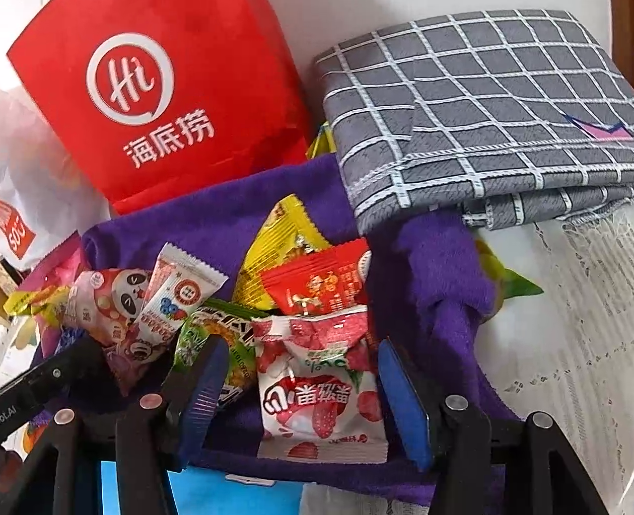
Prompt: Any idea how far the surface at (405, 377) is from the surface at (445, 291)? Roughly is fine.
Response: About 2 inches.

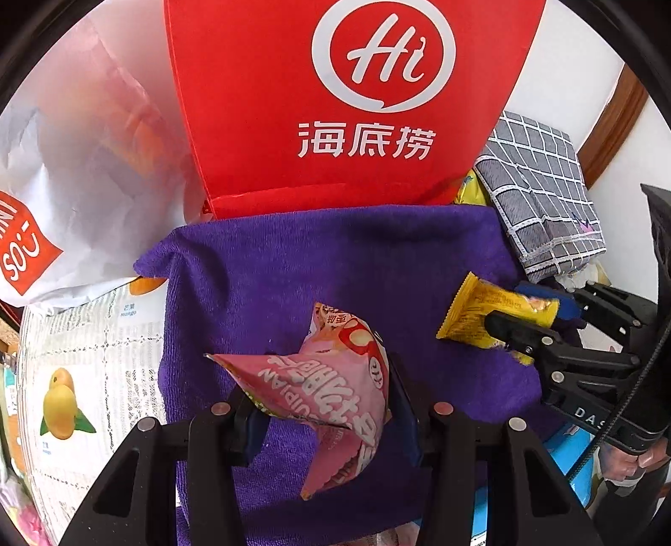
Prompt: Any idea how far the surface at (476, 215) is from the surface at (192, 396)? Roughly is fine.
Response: About 11 inches.

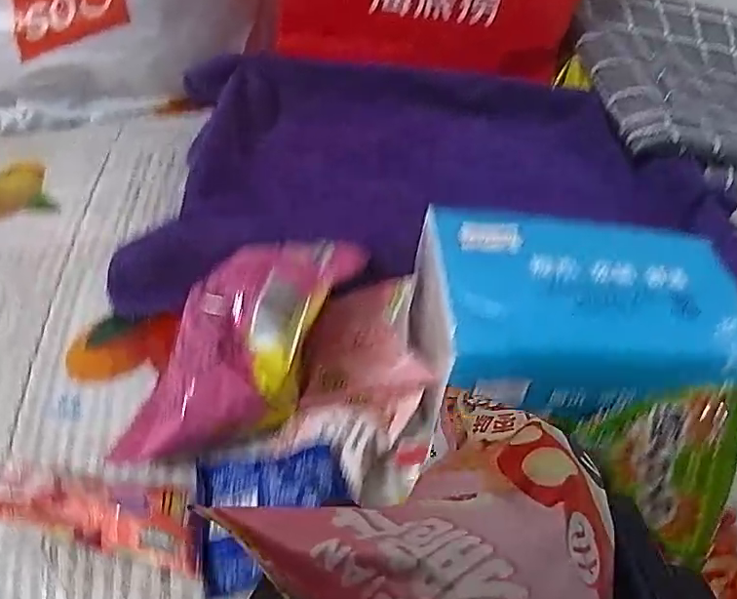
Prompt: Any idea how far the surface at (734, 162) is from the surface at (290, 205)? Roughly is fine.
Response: About 14 inches.

